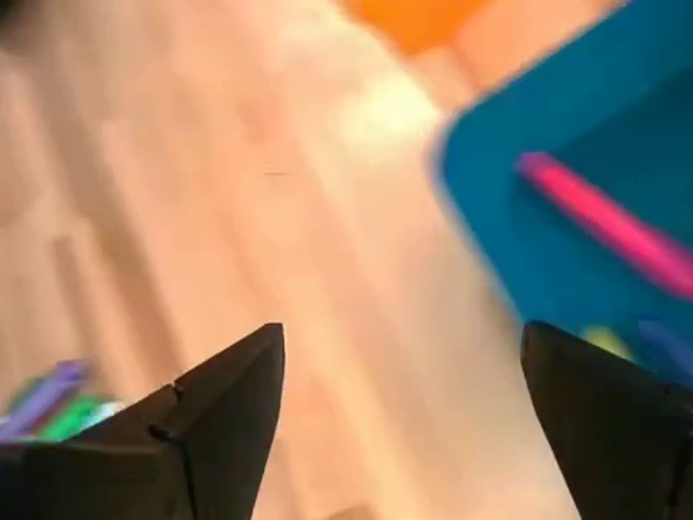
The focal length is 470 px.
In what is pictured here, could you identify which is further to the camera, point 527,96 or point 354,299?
point 354,299

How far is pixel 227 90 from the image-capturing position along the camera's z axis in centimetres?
29.7

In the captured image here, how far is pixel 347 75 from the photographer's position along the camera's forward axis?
258mm

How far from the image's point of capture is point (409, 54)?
242 millimetres

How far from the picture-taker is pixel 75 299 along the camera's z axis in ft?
1.142

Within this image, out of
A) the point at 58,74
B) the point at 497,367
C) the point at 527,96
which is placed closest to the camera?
the point at 527,96

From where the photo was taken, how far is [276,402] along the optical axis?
9.8 centimetres

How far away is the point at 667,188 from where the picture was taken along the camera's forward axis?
18.3cm

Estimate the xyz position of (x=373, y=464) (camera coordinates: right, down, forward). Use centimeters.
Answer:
(1.4, 10.3, 23.4)

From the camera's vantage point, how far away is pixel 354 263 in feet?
0.812

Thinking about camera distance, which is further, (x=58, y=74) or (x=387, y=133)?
(x=58, y=74)

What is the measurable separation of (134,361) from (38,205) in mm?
163

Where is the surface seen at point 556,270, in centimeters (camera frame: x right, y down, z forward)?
(9.2, 0.5, 20.1)

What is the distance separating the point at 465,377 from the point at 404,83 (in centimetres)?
15.1

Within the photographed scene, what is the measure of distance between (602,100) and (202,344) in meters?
0.247

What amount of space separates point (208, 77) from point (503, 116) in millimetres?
212

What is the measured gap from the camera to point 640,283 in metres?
0.186

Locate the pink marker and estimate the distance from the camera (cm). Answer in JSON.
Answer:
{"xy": [617, 224], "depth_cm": 18.3}
